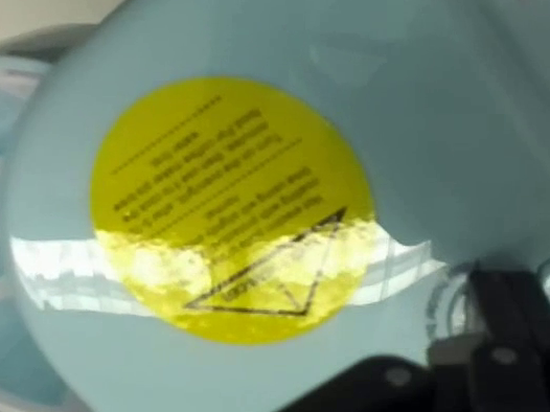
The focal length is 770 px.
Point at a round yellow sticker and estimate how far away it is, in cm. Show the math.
Pixel: (234, 215)
Opposite edges: (101, 145), (363, 275)
Size in pixels = √((363 - 101)² + (275 - 145)²) = 292 px
Physical size ≈ 6.6 cm
Depth = focal length × physical size / size in pixels = 770 × 6.6 / 292 = 17.4 cm
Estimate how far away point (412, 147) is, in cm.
16.5
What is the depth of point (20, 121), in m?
0.176
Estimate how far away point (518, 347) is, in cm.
13.0
